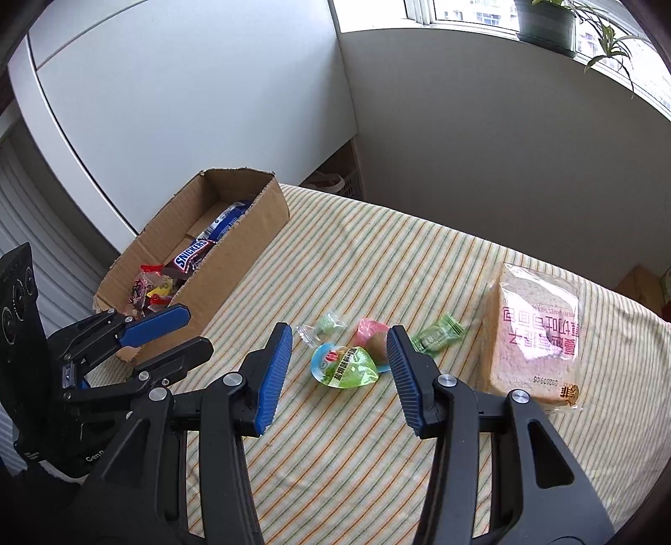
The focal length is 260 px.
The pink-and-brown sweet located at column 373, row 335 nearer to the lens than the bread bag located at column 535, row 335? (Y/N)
N.

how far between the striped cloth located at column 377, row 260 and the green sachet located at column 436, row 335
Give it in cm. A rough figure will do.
~9 cm.

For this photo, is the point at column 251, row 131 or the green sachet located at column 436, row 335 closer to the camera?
The green sachet located at column 436, row 335.

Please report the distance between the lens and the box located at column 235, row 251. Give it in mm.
~246 mm.

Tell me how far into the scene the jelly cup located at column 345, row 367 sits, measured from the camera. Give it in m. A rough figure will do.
~0.18 m.

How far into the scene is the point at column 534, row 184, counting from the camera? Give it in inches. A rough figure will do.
~19 in.

